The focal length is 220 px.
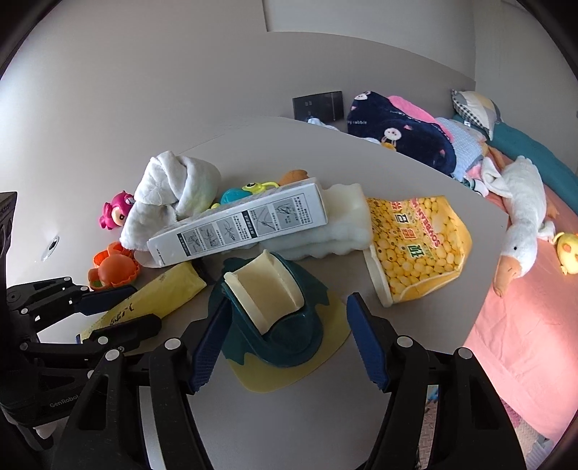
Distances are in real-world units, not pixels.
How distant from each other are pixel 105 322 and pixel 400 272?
0.210 metres

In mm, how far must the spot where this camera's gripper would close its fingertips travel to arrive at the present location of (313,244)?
46

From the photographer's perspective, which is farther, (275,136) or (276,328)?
(275,136)

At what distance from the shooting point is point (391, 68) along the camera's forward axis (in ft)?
1.832

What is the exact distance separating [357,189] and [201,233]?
0.117m

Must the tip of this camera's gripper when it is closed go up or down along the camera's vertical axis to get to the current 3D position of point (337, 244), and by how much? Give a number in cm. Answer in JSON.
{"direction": "up", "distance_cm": 3.5}

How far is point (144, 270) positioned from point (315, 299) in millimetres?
158

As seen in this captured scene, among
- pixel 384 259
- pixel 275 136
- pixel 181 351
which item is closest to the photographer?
pixel 181 351

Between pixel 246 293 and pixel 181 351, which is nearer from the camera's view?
pixel 181 351

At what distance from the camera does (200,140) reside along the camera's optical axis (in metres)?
0.391

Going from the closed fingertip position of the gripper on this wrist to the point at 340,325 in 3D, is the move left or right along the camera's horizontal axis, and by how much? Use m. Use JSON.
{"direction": "right", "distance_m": 0.030}

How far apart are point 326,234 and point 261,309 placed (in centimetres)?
6.6

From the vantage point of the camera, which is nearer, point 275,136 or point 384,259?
point 384,259

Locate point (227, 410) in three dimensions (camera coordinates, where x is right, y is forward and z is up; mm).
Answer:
(-35, 97, -96)

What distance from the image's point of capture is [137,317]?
0.392 ft

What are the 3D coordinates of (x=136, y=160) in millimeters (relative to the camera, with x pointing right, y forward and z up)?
(-290, 328, 158)

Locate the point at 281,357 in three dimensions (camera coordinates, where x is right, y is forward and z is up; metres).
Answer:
(-0.004, 0.112, -0.063)

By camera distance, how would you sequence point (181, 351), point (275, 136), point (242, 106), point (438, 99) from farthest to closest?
point (438, 99) > point (242, 106) > point (275, 136) > point (181, 351)

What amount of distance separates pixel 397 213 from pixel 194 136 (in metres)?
0.396

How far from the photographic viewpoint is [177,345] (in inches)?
2.76

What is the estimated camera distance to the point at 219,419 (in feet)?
0.305

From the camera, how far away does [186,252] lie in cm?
15.4

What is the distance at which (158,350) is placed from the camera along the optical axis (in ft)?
0.214

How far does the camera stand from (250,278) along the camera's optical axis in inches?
4.56

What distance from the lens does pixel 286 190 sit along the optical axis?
0.131 metres

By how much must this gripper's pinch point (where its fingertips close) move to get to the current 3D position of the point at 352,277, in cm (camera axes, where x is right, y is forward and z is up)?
(4.3, 2.2, 1.2)
